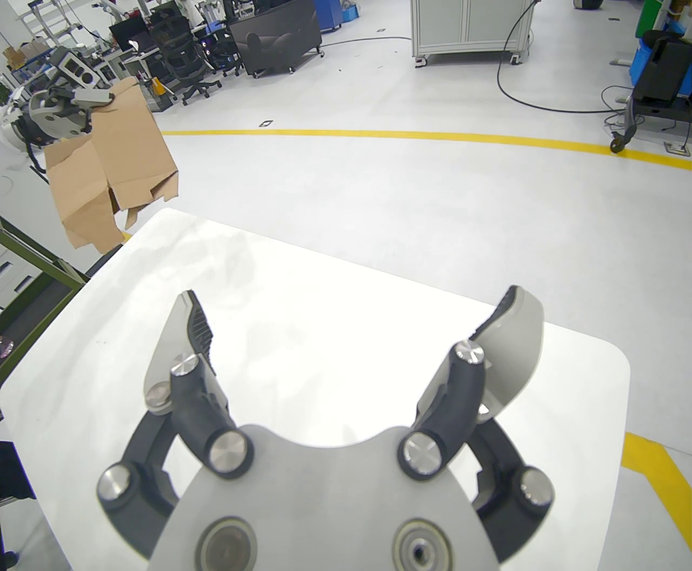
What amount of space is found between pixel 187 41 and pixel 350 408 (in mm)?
2721

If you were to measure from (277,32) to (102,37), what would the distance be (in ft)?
6.513

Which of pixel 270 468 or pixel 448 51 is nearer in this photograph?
pixel 270 468

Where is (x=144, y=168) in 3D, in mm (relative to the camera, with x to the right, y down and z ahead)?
(-251, -129, 316)

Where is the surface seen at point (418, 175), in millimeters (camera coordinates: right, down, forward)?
(460, -562, 1509)

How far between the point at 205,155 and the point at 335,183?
1.436 m

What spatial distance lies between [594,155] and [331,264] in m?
1.749

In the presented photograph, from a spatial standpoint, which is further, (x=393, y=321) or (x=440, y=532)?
(x=393, y=321)

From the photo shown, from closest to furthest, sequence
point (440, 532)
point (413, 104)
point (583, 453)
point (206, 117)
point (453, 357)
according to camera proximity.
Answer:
point (440, 532)
point (453, 357)
point (583, 453)
point (413, 104)
point (206, 117)

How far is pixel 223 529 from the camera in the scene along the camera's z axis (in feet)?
0.146

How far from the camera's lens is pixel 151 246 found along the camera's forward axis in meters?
0.609

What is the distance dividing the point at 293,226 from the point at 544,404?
1375 millimetres

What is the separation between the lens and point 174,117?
3.104 m

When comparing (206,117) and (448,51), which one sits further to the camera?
(206,117)

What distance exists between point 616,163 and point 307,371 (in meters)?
1.878

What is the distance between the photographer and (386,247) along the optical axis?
4.102 ft

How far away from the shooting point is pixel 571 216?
1.110 metres

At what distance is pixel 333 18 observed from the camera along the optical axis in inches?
141.02

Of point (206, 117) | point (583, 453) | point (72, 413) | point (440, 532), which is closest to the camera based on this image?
point (440, 532)

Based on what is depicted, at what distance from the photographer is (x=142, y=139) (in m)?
0.323

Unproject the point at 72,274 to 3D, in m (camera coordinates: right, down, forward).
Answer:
(-0.867, 0.016, 0.773)

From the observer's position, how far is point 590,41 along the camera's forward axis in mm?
2141

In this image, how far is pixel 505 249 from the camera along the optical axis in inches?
43.12
